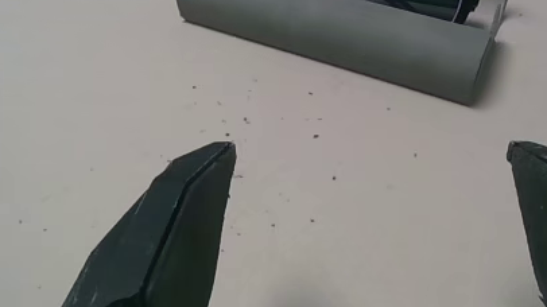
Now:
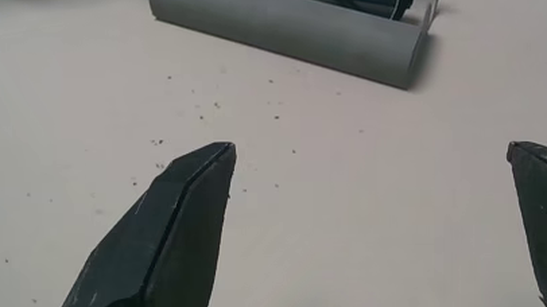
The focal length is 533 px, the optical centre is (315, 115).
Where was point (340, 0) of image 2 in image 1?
[392, 1]
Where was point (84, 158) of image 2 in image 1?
[88, 179]
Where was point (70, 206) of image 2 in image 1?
[66, 238]
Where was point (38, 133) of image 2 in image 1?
[40, 149]
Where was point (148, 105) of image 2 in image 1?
[168, 118]
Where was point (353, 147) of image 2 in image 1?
[407, 175]
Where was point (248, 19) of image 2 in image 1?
[286, 21]
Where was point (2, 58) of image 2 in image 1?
[12, 62]
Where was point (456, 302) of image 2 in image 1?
out of view
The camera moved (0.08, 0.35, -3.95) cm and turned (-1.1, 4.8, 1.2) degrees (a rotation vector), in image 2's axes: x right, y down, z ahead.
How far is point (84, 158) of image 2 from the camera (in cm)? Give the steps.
In image 1: (88, 179)
Lens distortion: small
With the camera's turn undone = (88, 179) rotated by (1.1, -4.8, -1.2) degrees = (35, 176)
Shift in x = 35 - 84 = -49 px
Pixels from centre = 35 - 315 = -280 px
Depth = (focal length * move right - pixels from centre * move ahead) / shift = (533 * 0.08 - (-280) * (-3.95)) / (-49) = (42.64 - 1106) / (-49) = -1063.36 / (-49) = 21.7 cm
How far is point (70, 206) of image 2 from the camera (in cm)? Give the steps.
In image 1: (66, 238)
Lens distortion: small
With the camera's turn undone = (66, 238) rotated by (1.1, -4.8, -1.2) degrees = (13, 238)
Shift in x = 13 - 70 = -57 px
Pixels from centre = 13 - 315 = -302 px
Depth = (focal length * move right - pixels from centre * move ahead) / shift = (533 * 0.08 - (-302) * (-3.95)) / (-57) = (42.64 - 1192.9) / (-57) = -1150.26 / (-57) = 20.2 cm
